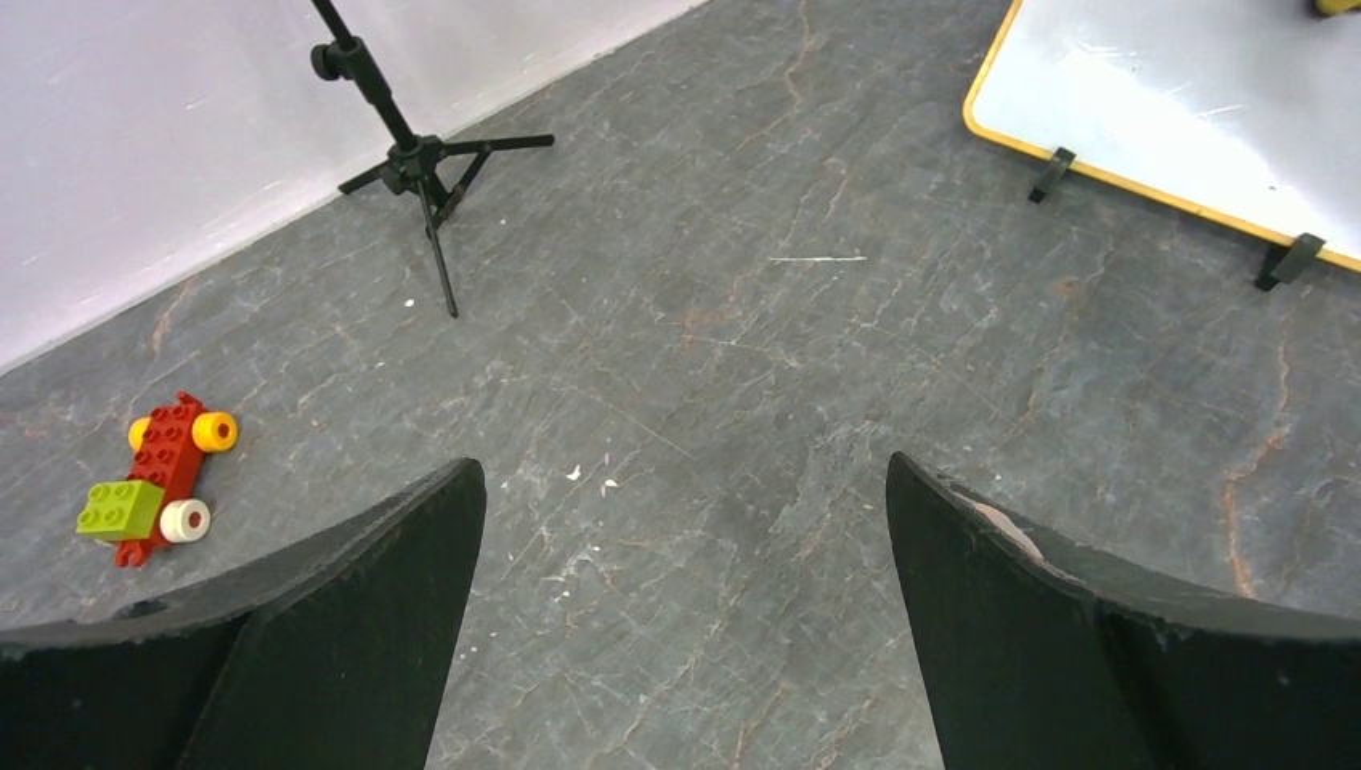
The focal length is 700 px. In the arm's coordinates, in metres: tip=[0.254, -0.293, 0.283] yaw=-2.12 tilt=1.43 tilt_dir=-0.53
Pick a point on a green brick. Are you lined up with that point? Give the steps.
Green brick: at (121, 512)
Going straight down, the gripper lands at: (743, 675)
Offset right in the image ≈ -0.369 m
Offset up in the image ≈ 0.091 m
Image right, in the arm's axes = (cos(yaw), sin(yaw)) = (cos(-2.12), sin(-2.12)) = (-0.522, -0.853)
Image up, in the arm's axes = (-sin(yaw), cos(yaw)) = (0.853, -0.522)
Move = offset right · image right + offset up · image up = -0.369 · (-0.522, -0.853) + 0.091 · (0.853, -0.522) = (0.270, 0.267) m
Target = tip + move = (0.254, -0.293) + (0.270, 0.267) = (0.524, -0.026) m
Length of the move = √(0.270² + 0.267²) = 0.380 m
Lined up (within 0.02 m)? 0.380 ≥ 0.02, so no
